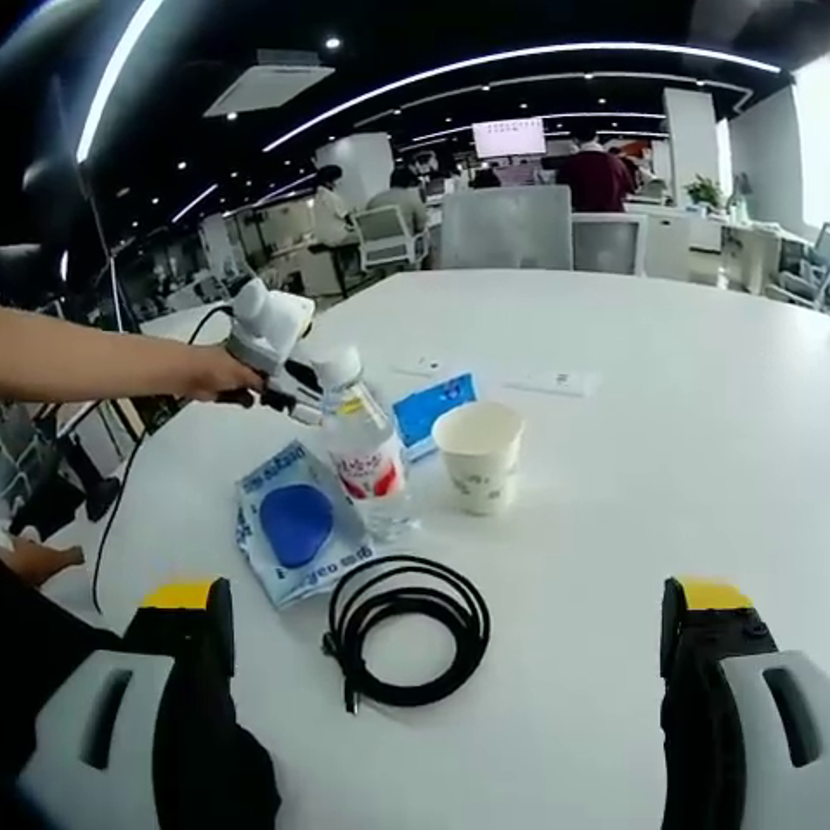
1. Quick one: tapping the flat blue-and-white pouch to move it nearer the paper cup. right or left side, as seen in the image?
Left.
2. Suppose the paper cup gets packed so it sits right over the flat blue-and-white pouch. In the photo, does the paper cup move right or left?
Left.
